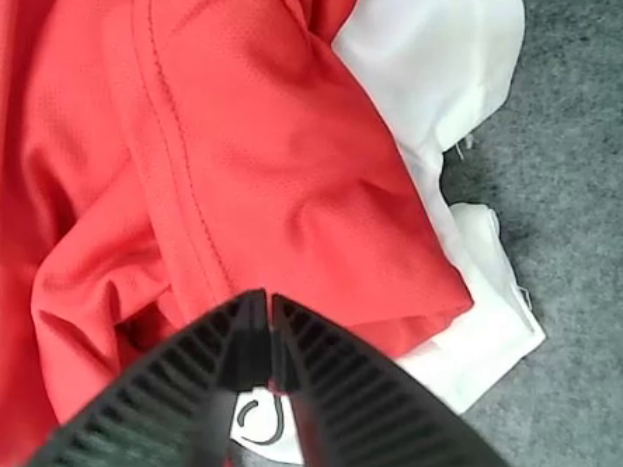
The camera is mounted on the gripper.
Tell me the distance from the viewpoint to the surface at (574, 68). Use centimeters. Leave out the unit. 22.5
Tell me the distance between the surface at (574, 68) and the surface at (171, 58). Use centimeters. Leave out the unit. 14.4
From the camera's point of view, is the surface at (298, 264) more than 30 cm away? no
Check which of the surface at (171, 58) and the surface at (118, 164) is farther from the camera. surface at (118, 164)
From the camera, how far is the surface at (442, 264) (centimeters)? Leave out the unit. 18.5
